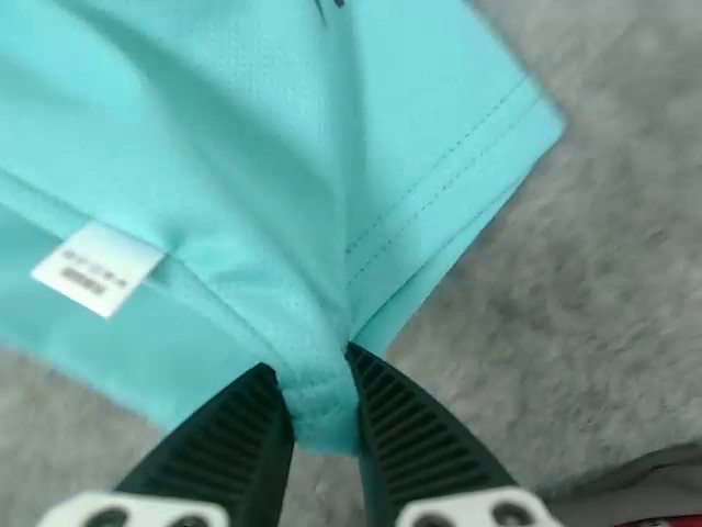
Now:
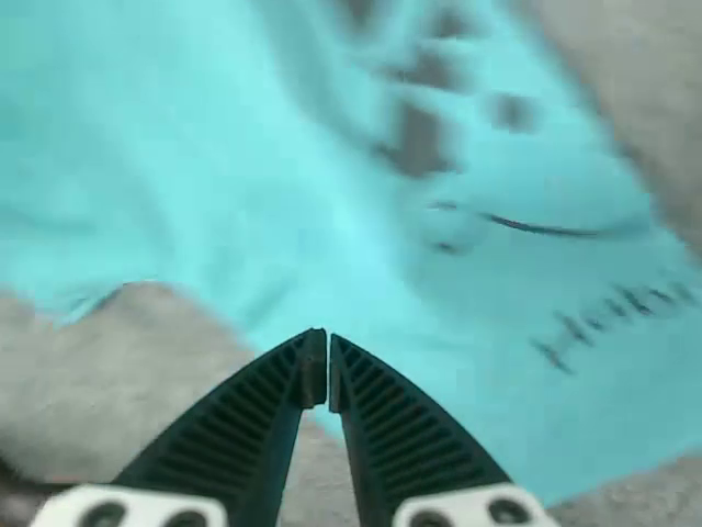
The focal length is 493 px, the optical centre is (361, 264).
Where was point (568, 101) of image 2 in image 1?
out of view
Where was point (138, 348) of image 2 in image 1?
out of view
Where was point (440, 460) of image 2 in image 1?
on the gripper
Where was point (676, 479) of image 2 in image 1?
[493, 367]
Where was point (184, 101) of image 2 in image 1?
out of view
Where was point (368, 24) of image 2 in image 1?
out of view
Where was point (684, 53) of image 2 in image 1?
out of view
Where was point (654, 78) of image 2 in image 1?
out of view
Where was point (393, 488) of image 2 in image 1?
on the gripper
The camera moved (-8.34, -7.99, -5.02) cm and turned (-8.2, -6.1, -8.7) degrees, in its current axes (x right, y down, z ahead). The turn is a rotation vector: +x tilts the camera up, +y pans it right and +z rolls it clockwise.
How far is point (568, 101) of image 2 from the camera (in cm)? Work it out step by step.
In image 1: out of view, so can't triangulate
Estimated depth ~ 15.2 cm
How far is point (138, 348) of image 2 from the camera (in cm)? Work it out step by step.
In image 1: out of view, so can't triangulate
Estimated depth ~ 20.7 cm
